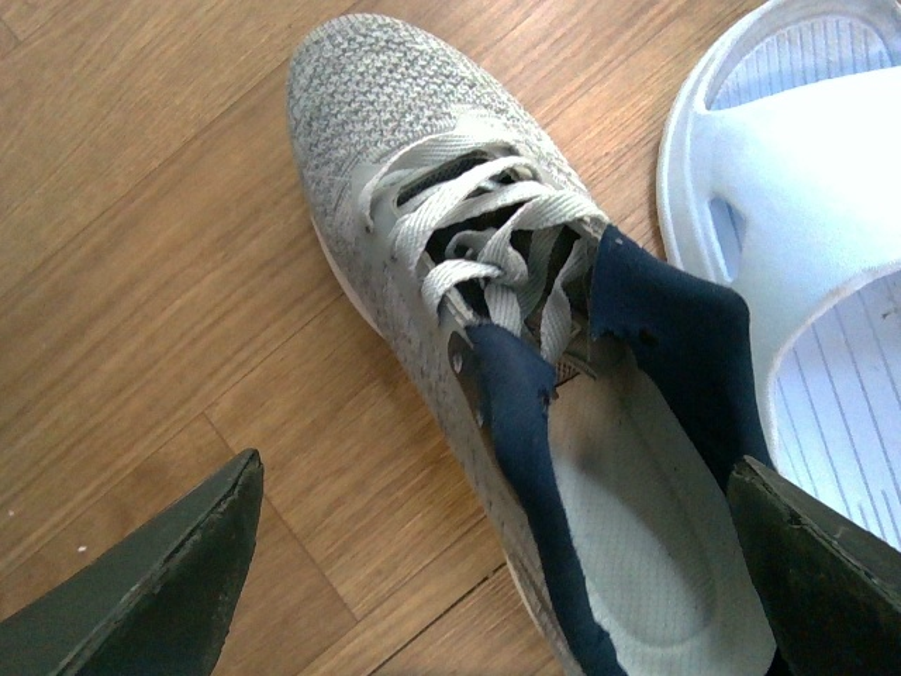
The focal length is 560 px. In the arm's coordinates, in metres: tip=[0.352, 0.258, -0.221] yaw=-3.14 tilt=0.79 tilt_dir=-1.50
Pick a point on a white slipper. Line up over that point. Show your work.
White slipper: at (749, 226)
Going straight down, the gripper lands at: (494, 472)
Error right in the image ~ 0.081 m
Error up in the image ~ 0.078 m
Image right, in the arm's axes = (cos(yaw), sin(yaw)) = (cos(-3.14), sin(-3.14)) = (-1.000, -0.002)
Image up, in the arm's axes = (-sin(yaw), cos(yaw)) = (0.002, -1.000)
Move = error right * image right + error up * image up = 0.081 * (-1.000, -0.002) + 0.078 * (0.002, -1.000) = (-0.081, -0.078) m
Target = tip + move = (0.352, 0.258) + (-0.081, -0.078) = (0.271, 0.180) m
Distance to move = sqrt((-0.081)**2 + (-0.078)**2) = 0.112 m
Lined up to begin with (within 0.02 m)? 0.112 >= 0.02, so no
